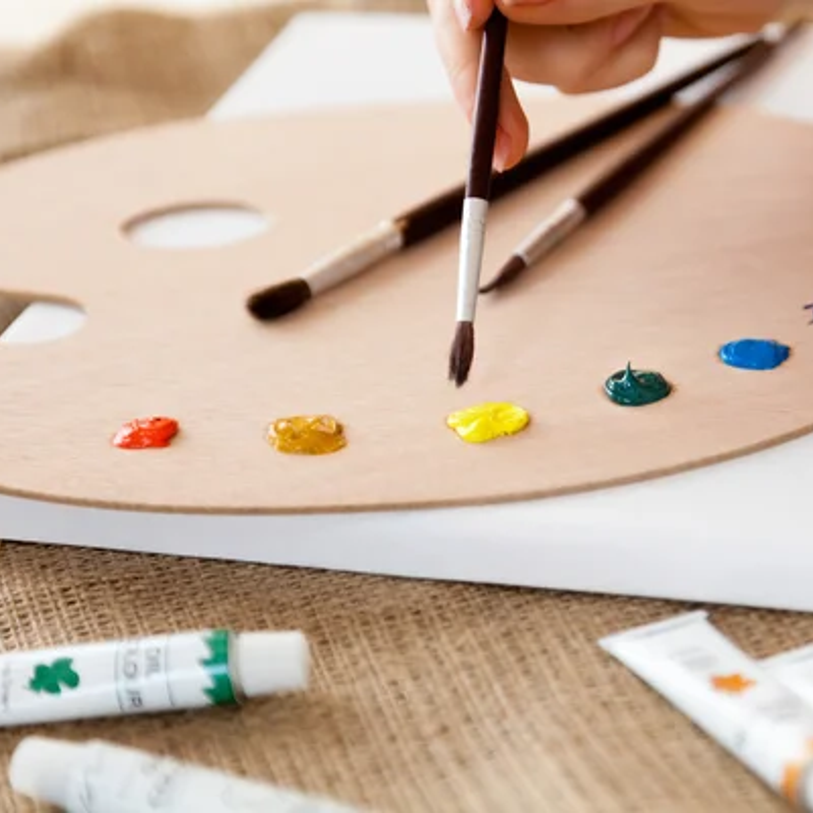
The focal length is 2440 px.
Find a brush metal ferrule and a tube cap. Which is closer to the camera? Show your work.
Brush metal ferrule: at (470, 255), depth ≈ 65.3 cm
Tube cap: at (43, 769), depth ≈ 53.3 cm
Depths: 53.3 < 65.3
Closer: tube cap
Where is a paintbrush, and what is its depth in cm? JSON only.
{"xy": [454, 198], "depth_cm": 72.3}
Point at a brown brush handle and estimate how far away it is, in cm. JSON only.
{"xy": [557, 151], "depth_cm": 76.6}
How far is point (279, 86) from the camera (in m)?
0.86
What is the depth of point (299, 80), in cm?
86.9
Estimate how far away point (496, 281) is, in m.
0.68
